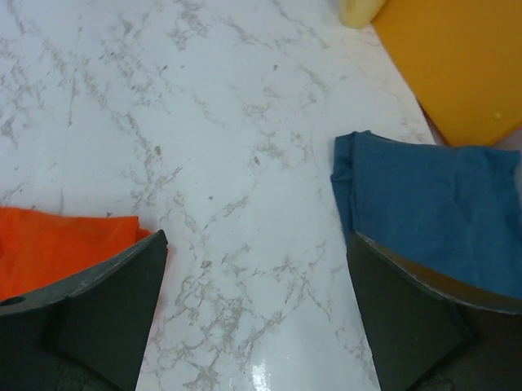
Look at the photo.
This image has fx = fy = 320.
Q: To drag the dark blue t-shirt at (432,212) away from the centre of the photo, which way should it be pulled, right or left?
A: right
Q: Suppose a half-photo thumbnail must include the part of the dark blue t-shirt at (432,212). Which half, left or right, should it show?
A: right
Q: If the camera wanted to lean toward the orange-red t-shirt at (57,244), which way would it lean, right or left?
A: left
